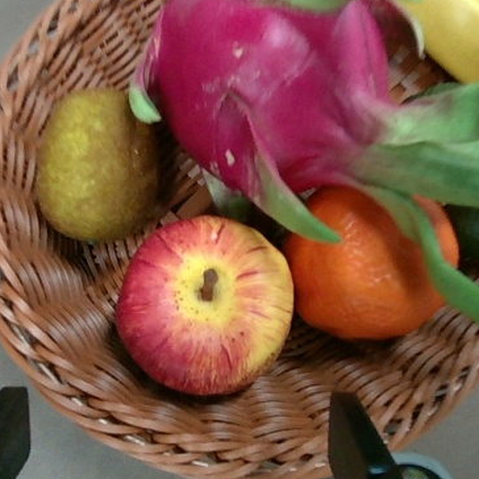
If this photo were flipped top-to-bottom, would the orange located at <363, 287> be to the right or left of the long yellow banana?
Left
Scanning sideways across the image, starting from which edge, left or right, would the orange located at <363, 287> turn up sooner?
Right
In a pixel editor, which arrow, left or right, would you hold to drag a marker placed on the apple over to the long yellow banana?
Right
